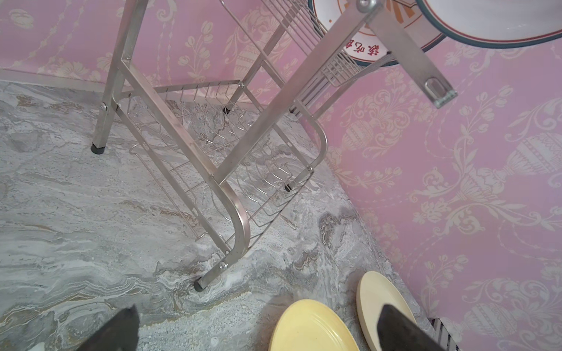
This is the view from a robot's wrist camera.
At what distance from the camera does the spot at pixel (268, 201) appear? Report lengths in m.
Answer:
0.516
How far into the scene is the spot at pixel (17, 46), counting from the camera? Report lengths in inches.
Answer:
11.9
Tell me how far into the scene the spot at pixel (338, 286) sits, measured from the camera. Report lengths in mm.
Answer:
520
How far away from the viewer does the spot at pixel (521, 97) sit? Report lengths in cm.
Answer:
60.1
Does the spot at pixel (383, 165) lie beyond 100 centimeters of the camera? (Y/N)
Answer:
N
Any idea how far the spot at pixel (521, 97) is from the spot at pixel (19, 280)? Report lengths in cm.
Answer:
90.4
